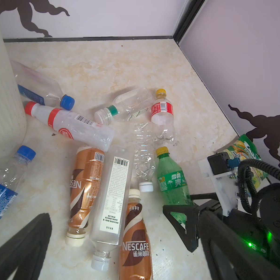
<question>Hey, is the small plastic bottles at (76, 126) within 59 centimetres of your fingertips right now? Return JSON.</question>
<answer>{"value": true}</answer>
